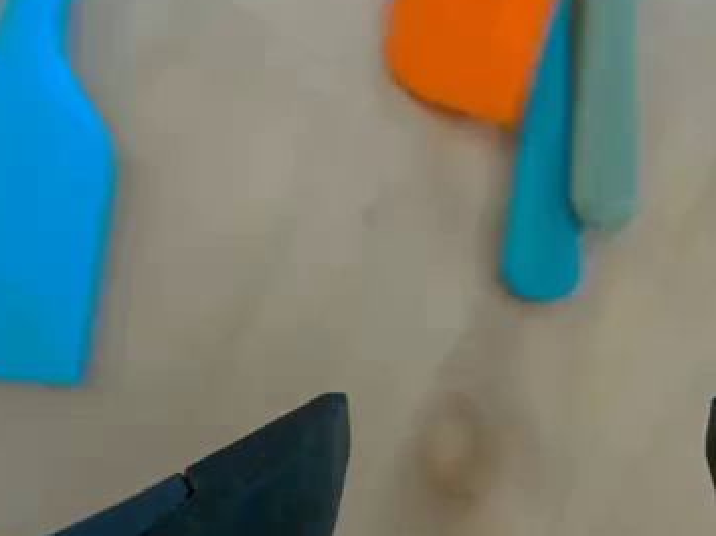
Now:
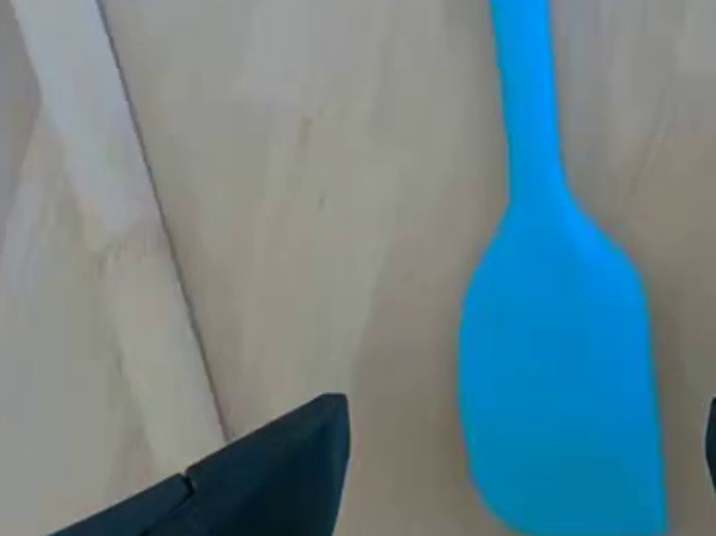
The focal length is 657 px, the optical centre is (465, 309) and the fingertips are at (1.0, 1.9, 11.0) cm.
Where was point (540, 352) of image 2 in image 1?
out of view
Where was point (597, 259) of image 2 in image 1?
[77, 123]
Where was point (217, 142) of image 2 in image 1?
out of view
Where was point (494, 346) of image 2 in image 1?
out of view
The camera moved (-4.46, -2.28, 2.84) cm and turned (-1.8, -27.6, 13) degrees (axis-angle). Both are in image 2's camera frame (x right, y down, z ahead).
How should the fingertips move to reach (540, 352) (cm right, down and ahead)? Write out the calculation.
Same point in image 1: out of view, so can't triangulate
Estimated depth ≈ 13.2 cm
Right of the camera = (x - centre x) · depth / focal length = (540 - 465) · 13.2 / 657 = 1.5 cm
Down from the camera = (y - centre y) · depth / focal length = (352 - 309) · 13.2 / 657 = 0.9 cm
From the fingertips = (right, down, depth) - fingertips = (1.5, 0.9, 13.2) - (1.0, 1.9, 11.0) = (0.5, -1.0, 2.2) cm
Between the fingers? no
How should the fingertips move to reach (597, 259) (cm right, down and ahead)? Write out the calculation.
Same point in image 1: (77, 123)
Lens distortion: small
Without the rotation = (77, 123) rotated by (1.8, 27.6, -13) degrees = (399, 176)
Disparity in x = 399 - 597 = -198 px
Pixels from centre = 399 - 465 = -66 px
Depth = (focal length · move right - pixels from centre · move ahead) / disparity = (657 · (-4.46) - (-66) · 2.84) / (-198) = (-2930.22 - (-187.44)) / (-198) = -2742.78 / (-198) = 13.9 cm
Right of the camera = (x - centre x) · depth / focal length = (597 - 465) · 13.9 / 657 = 2.8 cm
Down from the camera = (y - centre y) · depth / focal length = (259 - 309) · 13.9 / 657 = -1.1 cm
From the fingertips = (right, down, depth) - fingertips = (2.8, -1.1, 13.9) - (1.0, 1.9, 11.0) = (1.8, -3.0, 2.9) cm
Between the fingers? no
